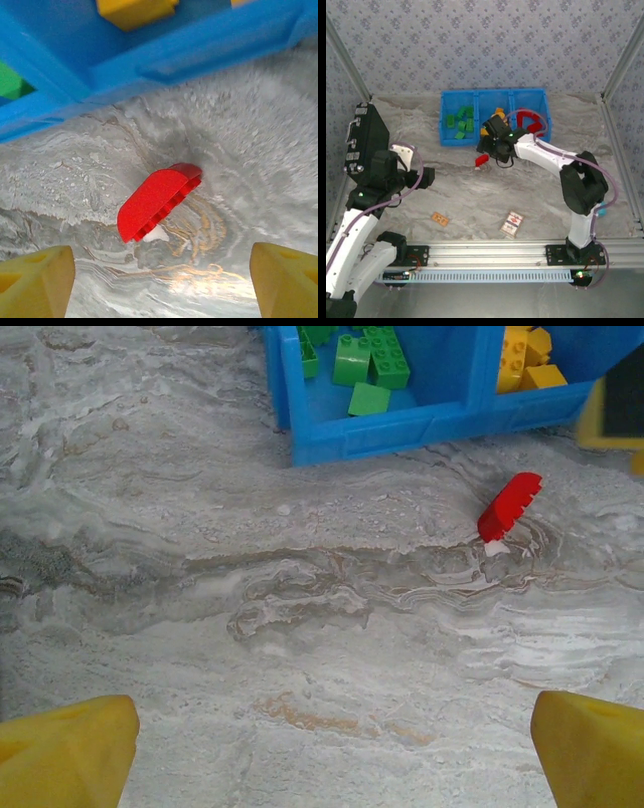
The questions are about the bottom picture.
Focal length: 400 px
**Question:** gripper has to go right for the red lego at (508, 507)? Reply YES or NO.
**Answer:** YES.

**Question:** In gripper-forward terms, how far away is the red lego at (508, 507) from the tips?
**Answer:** Approx. 23.3 centimetres.

